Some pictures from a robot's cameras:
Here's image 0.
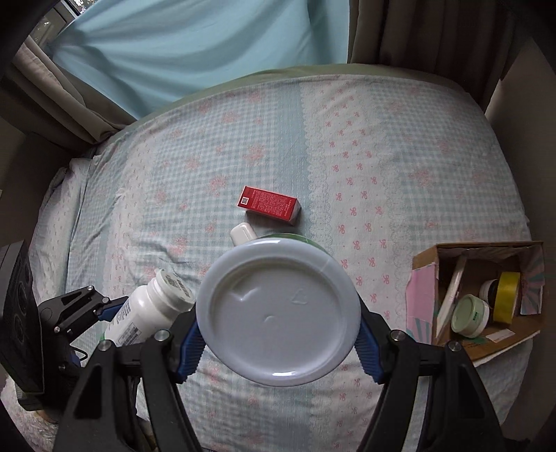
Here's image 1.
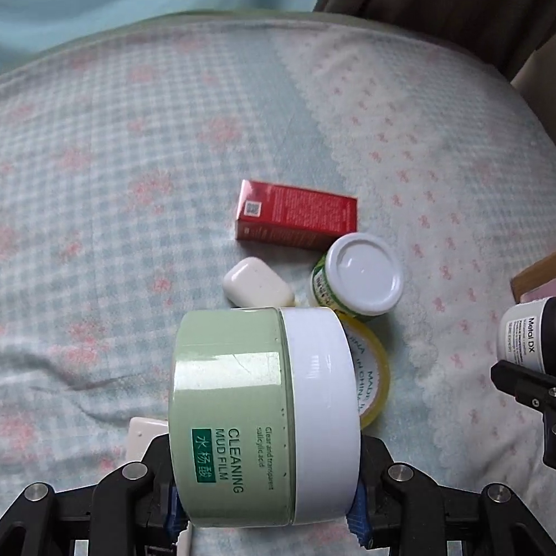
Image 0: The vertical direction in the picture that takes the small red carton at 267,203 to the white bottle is down.
